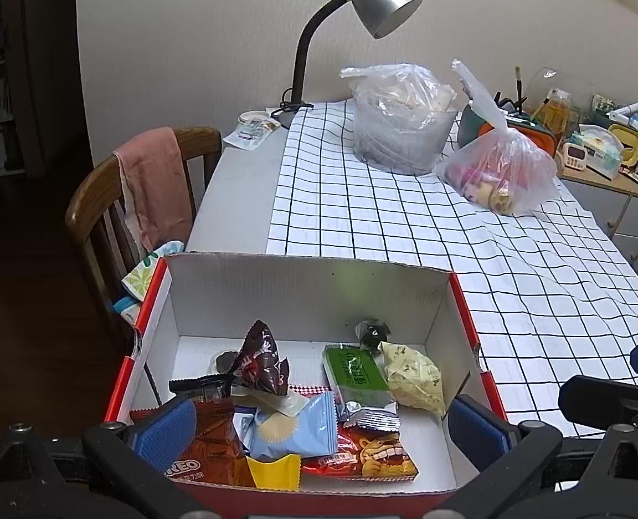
> How far is the point at x=17, y=286 from me, looking through this camera? (Unit: inches)
57.4 inches.
> How far is the point at x=55, y=91 from me, looking through this camera? (Unit: inches)
86.2 inches.
> How far is the point at x=335, y=379 from me, looking through this camera? (Unit: inches)
14.0 inches.
> How far is the point at x=471, y=244 from me, looking through this camera? (Unit: inches)
24.6 inches.
> How far is the point at x=469, y=360 from me, looking through this camera? (Unit: inches)
12.8 inches.
> How far is the point at x=44, y=400 from me, looking through this camera? (Unit: inches)
42.0 inches.
> How much distance separates the camera from the point at x=330, y=329? (Unit: inches)
16.8 inches.
> need distance the point at x=330, y=329 to the point at x=44, y=400
(Unit: inches)
45.9 inches.
